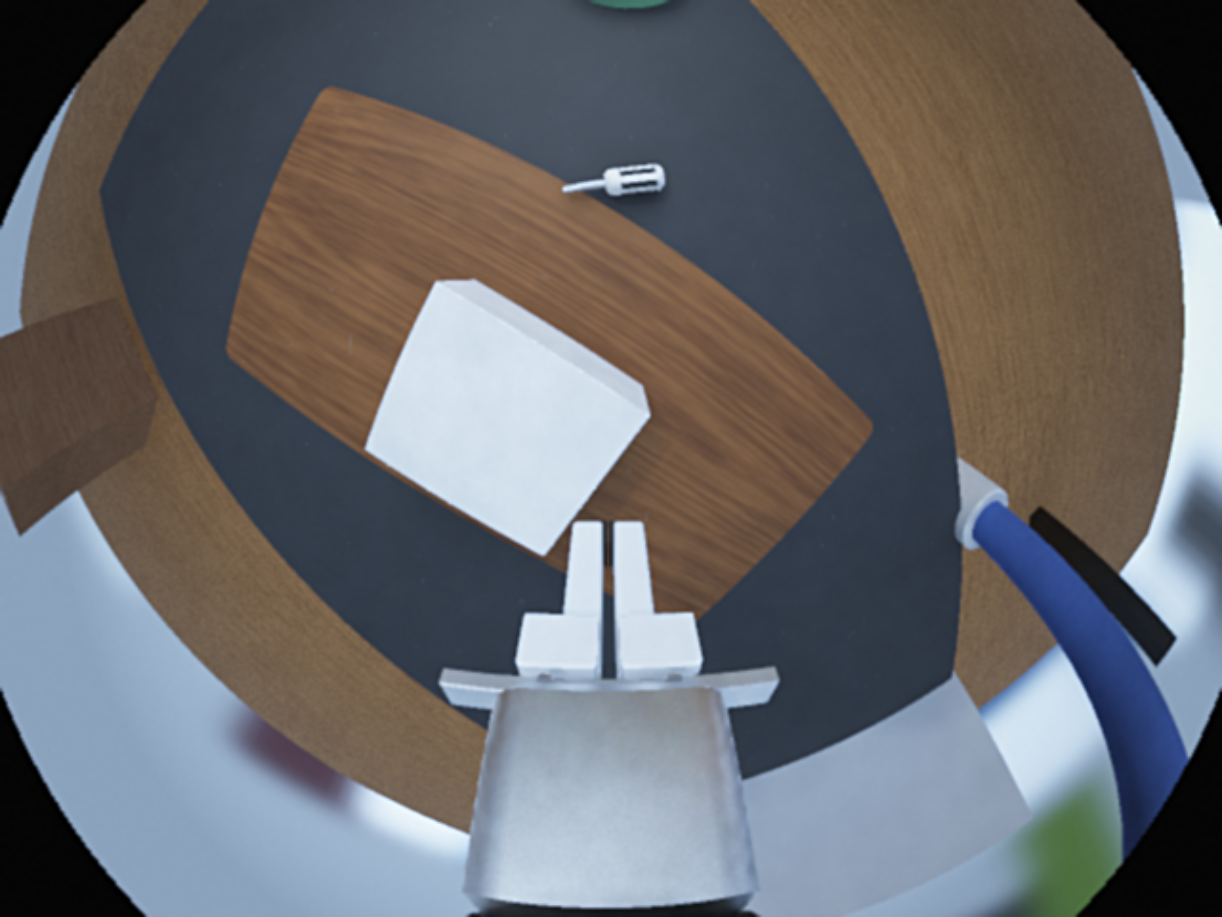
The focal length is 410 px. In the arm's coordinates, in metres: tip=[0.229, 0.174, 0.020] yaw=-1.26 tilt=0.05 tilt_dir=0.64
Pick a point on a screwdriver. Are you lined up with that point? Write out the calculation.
Screwdriver: pixel (625, 180)
Spot straight below the gripper: (610, 451)
Error right in the image ≈ 0.010 m
Error up in the image ≈ 0.178 m
Image right, in the arm's axes = (cos(yaw), sin(yaw)) = (cos(-1.26), sin(-1.26)) = (0.306, -0.952)
Image up, in the arm's axes = (-sin(yaw), cos(yaw)) = (0.952, 0.306)
Move = error right × image right + error up × image up = 0.010 × (0.306, -0.952) + 0.178 × (0.952, 0.306) = (0.173, 0.045) m
New position = tip + move = (0.229, 0.174) + (0.173, 0.045) = (0.402, 0.219) m
Distance to move = √(0.173² + 0.045²) = 0.179 m
Lined up (within 0.02 m)? 0.179 ≥ 0.02, so no
